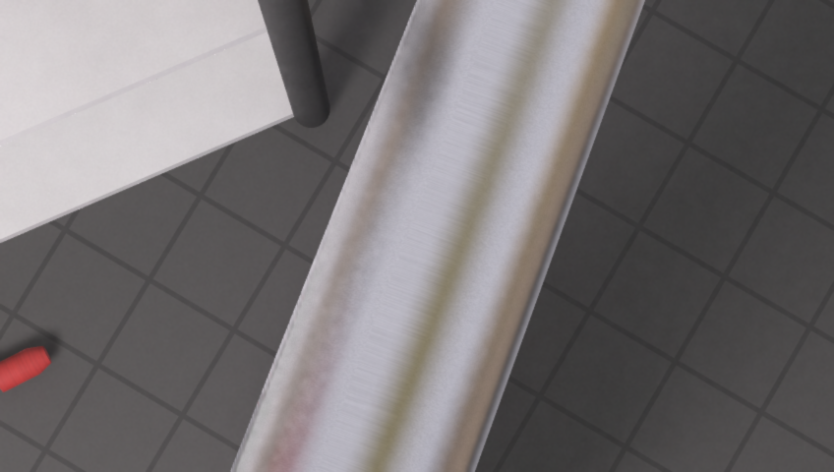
Can you estimate how far point (545, 299) is from point (258, 362)? A rough figure will do. Use a full sentence. Answer: A string stretched from point (258, 362) to point (545, 299) would measure 134 mm.
Depth ordering question: point (398, 199) in front of point (545, 299) relative to the camera? Return a boolean. Answer: true
Taking depth into account, what's the distance between point (398, 199) and point (542, 134)? A rough figure will do. Use a full sentence. Answer: The actual distance between point (398, 199) and point (542, 134) is close to 49 mm.
Tell me the distance from the viewpoint to point (676, 110). A rough figure will do. Use a full sentence. Answer: The photo places point (676, 110) at a depth of 1041 mm.
Estimate the distance from the camera to point (170, 162). A rough figure will do. Use a full sentence. Answer: The depth of point (170, 162) is 1028 mm.
Is point (258, 362) nearer than 700 mm to the camera or not? Return a boolean. Answer: false
Distance of point (542, 134) from the lens? A rough figure will do. Use a full sentence. Answer: The scene depth at point (542, 134) is 683 mm.
How far from the camera would you say point (788, 449) is? A rough figure will do. Use a full sentence. Answer: Looking through the camera, point (788, 449) is about 1024 mm away.
